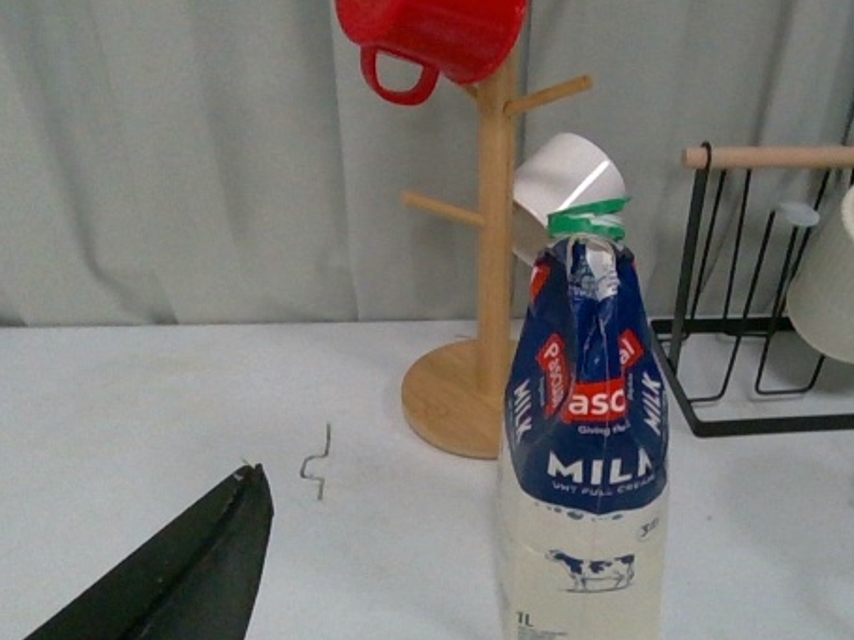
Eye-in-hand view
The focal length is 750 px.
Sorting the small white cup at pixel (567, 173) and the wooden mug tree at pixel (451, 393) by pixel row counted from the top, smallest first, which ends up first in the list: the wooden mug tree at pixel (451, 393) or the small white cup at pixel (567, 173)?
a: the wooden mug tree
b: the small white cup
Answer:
b
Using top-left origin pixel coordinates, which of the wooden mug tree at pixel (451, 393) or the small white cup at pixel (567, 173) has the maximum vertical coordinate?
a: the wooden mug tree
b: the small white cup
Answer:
a
